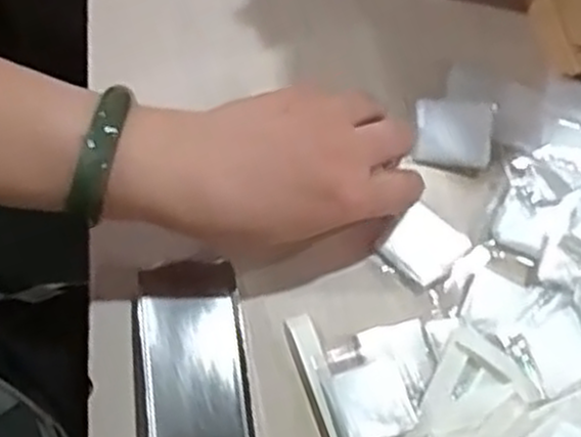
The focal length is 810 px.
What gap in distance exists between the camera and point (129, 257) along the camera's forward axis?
0.442m

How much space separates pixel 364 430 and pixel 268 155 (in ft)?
0.501

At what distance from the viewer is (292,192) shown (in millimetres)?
390

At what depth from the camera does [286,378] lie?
445 mm

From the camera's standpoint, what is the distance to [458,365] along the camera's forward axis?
1.450 feet

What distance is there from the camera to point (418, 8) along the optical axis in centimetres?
49.7

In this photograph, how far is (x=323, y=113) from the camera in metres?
0.406

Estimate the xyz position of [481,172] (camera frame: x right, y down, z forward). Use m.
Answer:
(0.110, -0.027, 0.472)

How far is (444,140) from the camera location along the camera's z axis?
474mm

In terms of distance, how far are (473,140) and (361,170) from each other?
10.0cm

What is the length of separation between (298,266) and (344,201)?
0.231 ft

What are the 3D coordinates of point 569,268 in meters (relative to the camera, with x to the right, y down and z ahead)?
(0.152, 0.027, 0.456)

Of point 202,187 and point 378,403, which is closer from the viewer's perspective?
point 202,187

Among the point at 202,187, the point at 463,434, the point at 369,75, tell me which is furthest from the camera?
the point at 369,75

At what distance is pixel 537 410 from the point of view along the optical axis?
1.417ft

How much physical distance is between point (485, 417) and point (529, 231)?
0.348 feet

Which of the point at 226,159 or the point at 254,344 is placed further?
the point at 254,344

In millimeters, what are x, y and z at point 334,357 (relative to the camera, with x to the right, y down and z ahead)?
(24, 75, 441)

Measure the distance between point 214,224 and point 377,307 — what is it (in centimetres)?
11.5

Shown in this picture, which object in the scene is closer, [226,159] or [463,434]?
[226,159]

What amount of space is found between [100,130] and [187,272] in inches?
4.37

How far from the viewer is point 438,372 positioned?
0.440 m

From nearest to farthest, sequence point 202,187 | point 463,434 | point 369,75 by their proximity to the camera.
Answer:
point 202,187 → point 463,434 → point 369,75
